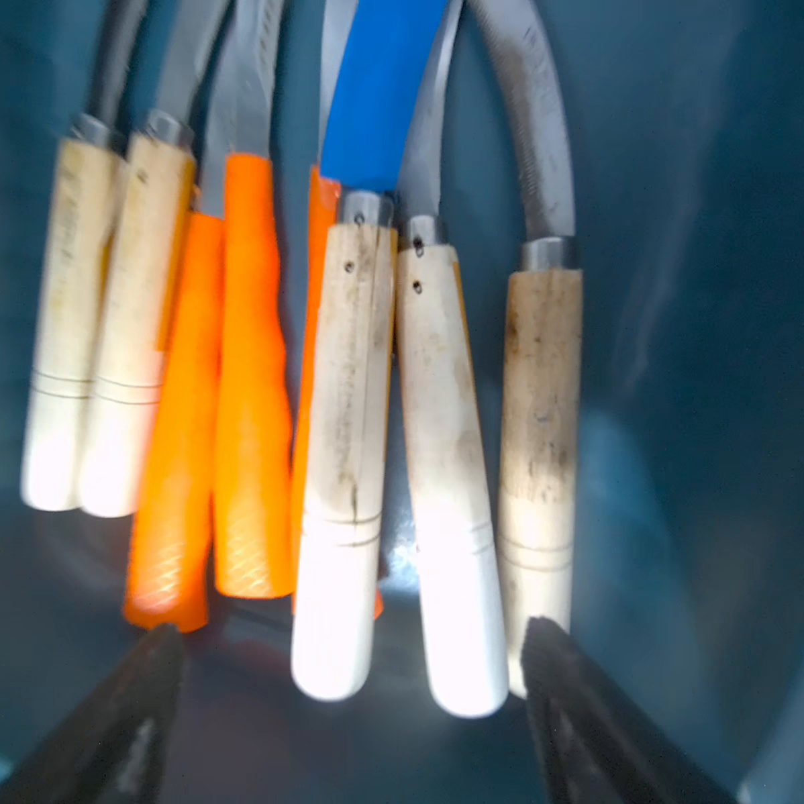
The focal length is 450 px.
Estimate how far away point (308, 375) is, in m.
0.140
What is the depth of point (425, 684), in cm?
16.9
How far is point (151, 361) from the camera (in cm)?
16.4
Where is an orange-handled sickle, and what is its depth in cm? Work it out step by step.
Location: (254, 417)
Edge pixels: (220, 376), (284, 375)
Apparent size = sqrt((284 - 220)^2 + (376 - 375)^2) = 64 px
Actual size ≈ 2.3 cm
Distance = focal length * actual size / apparent size = 450 * 2.3 / 64 = 16.2 cm
